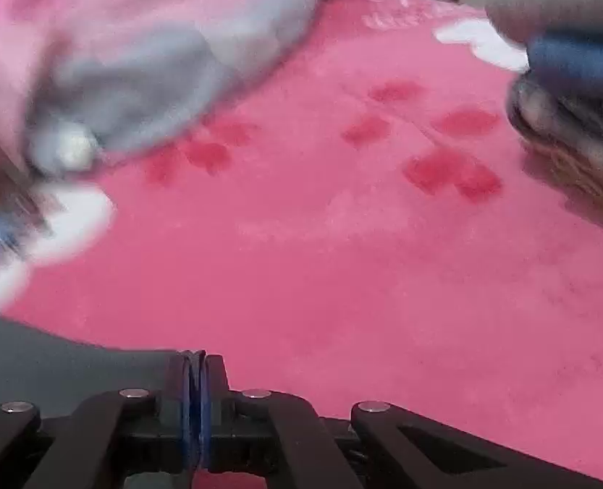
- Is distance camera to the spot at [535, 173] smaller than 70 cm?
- yes
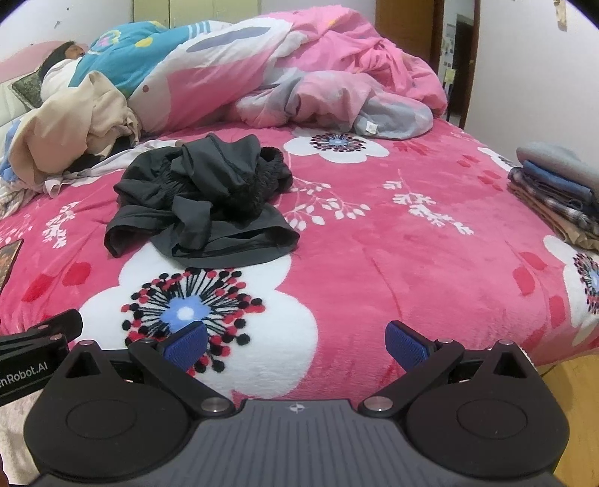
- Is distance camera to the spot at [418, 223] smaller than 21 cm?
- no
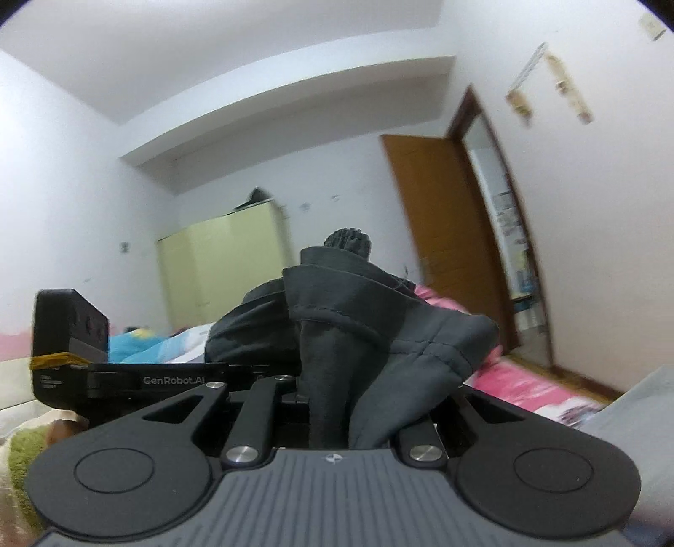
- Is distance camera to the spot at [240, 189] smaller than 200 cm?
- no
